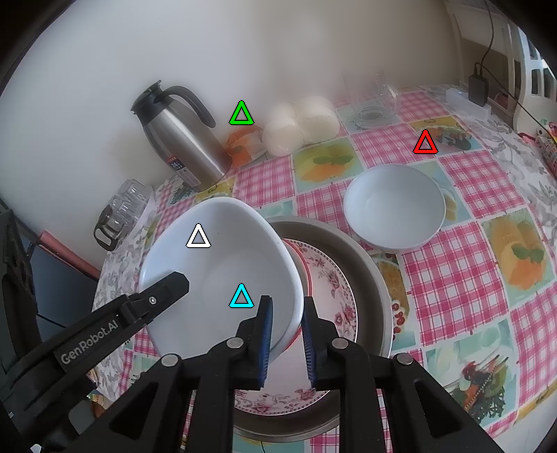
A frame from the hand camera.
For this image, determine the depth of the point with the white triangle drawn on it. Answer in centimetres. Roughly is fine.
15 cm
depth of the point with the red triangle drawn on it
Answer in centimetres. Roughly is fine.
28 cm
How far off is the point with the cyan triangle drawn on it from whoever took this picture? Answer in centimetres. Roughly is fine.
15 cm
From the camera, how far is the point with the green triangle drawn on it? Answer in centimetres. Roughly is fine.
51 cm
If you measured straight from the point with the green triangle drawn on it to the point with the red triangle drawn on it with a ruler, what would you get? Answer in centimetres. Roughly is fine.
47 cm
